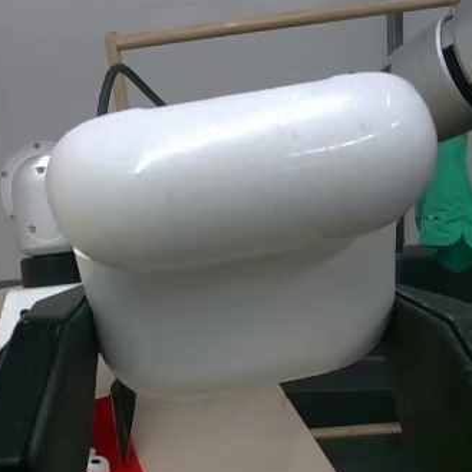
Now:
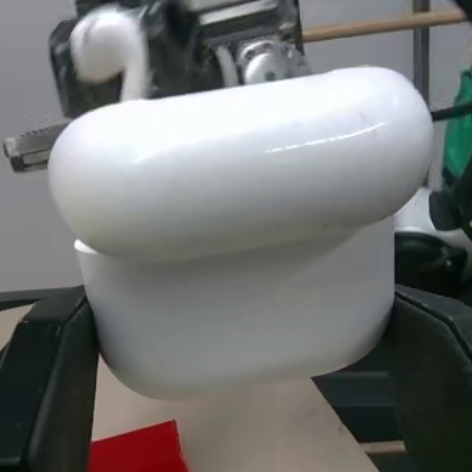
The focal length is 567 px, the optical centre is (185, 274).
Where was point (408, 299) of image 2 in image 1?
on the gripper
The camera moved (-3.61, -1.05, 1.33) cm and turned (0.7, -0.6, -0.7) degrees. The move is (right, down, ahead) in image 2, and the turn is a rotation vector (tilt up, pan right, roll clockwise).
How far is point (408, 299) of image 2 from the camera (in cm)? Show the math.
Same point in image 1: it moves with the camera, so can't triangulate
Estimated depth: about 9.3 cm
